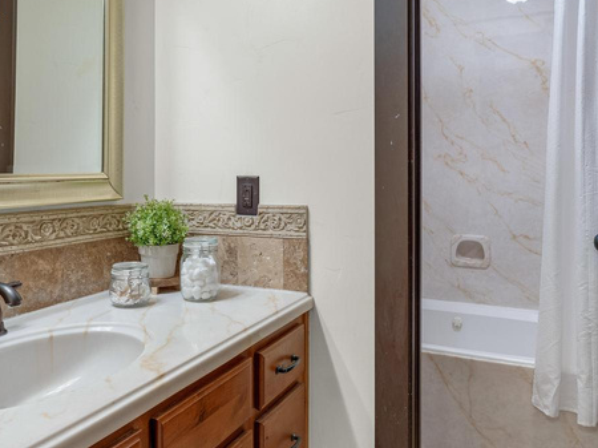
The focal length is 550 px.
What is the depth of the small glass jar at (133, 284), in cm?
140.8
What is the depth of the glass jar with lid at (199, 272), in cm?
147.7
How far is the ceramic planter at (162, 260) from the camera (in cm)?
158.8
